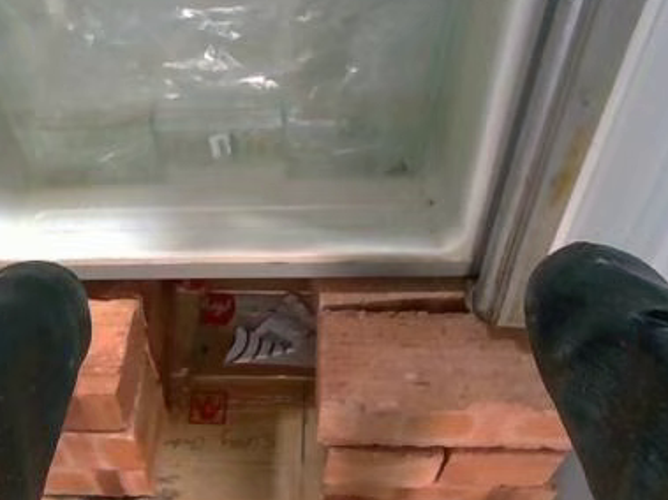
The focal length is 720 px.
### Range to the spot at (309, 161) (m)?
0.629 metres.

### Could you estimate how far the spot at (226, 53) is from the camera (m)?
0.545 metres from the camera.

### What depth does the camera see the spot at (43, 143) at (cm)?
The depth is 59.9 centimetres.

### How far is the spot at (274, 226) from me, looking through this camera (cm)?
59.9 centimetres, roughly.

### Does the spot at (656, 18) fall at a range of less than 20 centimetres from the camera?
no

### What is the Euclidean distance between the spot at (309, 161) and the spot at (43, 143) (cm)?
Around 23.0 centimetres, point to point.

